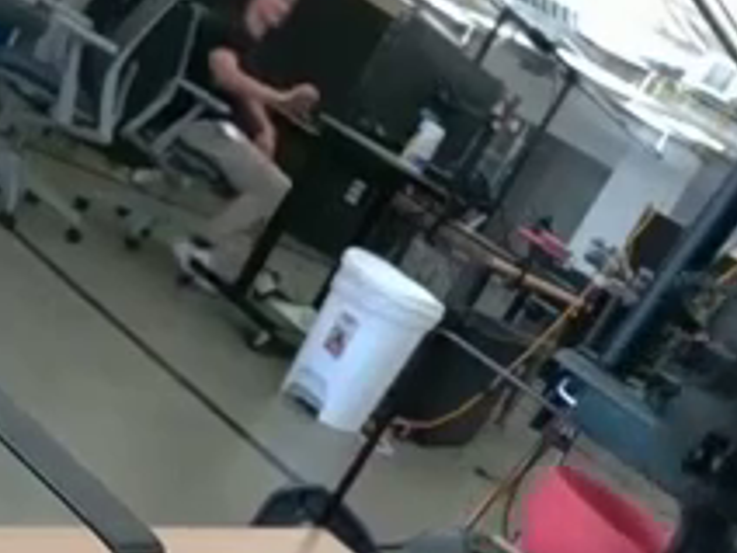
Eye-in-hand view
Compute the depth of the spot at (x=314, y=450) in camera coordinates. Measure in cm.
Roughly 349.2 centimeters
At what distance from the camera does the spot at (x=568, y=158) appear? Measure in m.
Roughly 4.595 meters
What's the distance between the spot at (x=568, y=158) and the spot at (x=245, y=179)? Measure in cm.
Roughly 129.4 centimeters
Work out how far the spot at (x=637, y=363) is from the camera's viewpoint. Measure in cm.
Roughly 129.8 centimeters
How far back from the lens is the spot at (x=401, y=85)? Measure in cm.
Roughly 436.8 centimeters
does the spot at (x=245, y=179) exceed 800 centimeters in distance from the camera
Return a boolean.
False
